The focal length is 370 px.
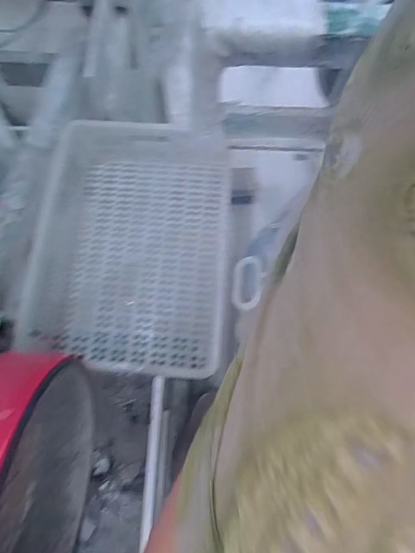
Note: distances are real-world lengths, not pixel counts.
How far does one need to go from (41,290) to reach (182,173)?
0.476m

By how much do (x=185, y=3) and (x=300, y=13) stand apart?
4.304 ft

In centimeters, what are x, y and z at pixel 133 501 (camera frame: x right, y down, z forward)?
(-19.2, 58.7, 96.0)

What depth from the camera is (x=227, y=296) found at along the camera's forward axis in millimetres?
909

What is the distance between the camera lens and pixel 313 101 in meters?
0.935

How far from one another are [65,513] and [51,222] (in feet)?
2.100

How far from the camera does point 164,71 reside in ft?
4.183

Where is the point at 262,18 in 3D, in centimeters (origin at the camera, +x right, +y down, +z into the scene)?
(7.3, -34.1, 48.5)

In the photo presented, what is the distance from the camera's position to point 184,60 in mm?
1348

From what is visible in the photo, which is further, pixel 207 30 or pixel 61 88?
pixel 61 88

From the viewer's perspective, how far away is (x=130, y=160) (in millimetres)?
1019

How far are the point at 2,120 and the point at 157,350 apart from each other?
684 mm

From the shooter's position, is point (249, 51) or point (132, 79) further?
point (132, 79)

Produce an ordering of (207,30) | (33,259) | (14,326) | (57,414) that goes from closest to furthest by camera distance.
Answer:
(207,30) → (57,414) → (14,326) → (33,259)

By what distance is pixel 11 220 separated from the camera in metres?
0.827

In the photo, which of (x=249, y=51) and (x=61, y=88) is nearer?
(x=249, y=51)

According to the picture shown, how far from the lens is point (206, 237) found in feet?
3.155

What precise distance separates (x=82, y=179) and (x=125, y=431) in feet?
2.294

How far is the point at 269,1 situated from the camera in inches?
19.46

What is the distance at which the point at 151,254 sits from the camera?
0.947m

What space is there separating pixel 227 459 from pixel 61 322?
34.10 inches

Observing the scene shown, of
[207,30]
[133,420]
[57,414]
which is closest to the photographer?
[207,30]

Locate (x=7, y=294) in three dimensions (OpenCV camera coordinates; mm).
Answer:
(-450, 41, 825)
